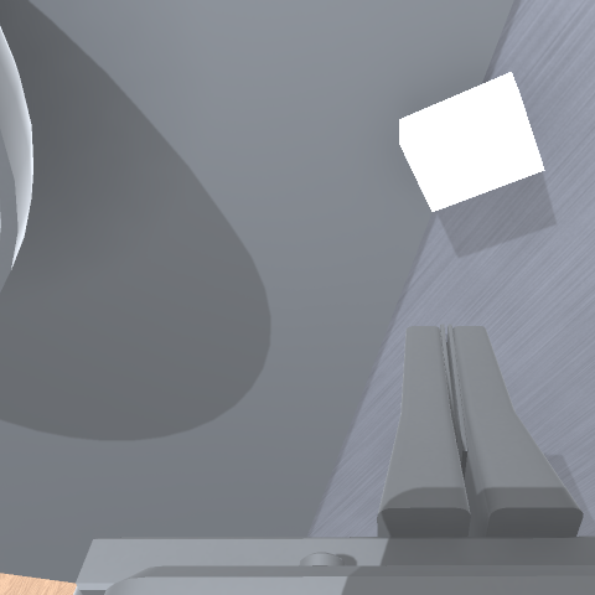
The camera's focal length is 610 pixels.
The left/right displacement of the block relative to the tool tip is 0.009 m to the right.
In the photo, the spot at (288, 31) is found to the left of the gripper.
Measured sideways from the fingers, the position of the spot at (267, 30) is 0.038 m to the left.
